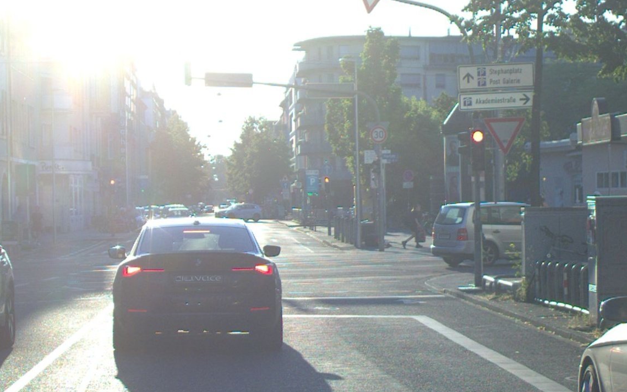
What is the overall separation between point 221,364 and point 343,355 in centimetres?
166

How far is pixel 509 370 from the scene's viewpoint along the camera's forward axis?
18312 millimetres

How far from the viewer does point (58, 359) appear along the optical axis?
19.5 m

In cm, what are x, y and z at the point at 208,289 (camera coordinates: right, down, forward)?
(-111, 98, 1986)

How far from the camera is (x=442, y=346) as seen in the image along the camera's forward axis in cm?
2149

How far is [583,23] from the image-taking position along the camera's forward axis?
102 ft

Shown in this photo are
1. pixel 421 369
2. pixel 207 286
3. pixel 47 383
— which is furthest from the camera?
pixel 207 286

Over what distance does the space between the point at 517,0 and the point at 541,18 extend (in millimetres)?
482

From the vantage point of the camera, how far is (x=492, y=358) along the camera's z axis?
65.3 feet

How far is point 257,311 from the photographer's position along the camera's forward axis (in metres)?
19.8

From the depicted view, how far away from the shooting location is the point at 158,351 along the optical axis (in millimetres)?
20260

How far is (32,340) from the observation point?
22.4 meters

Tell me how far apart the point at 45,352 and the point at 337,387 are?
5.26m

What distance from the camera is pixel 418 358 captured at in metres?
19.8

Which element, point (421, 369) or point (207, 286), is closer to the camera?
point (421, 369)

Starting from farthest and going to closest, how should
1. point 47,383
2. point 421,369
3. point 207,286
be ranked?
point 207,286 > point 421,369 > point 47,383

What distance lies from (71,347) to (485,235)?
26.8 meters

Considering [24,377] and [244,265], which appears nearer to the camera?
[24,377]

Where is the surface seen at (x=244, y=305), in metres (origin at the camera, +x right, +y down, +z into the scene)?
(-0.73, 1.15, 19.85)

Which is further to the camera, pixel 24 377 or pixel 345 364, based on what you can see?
pixel 345 364

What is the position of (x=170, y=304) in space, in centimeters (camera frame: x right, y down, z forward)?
(-151, 114, 1980)

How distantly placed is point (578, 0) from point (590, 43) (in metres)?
0.74

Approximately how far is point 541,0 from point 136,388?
16.8 meters
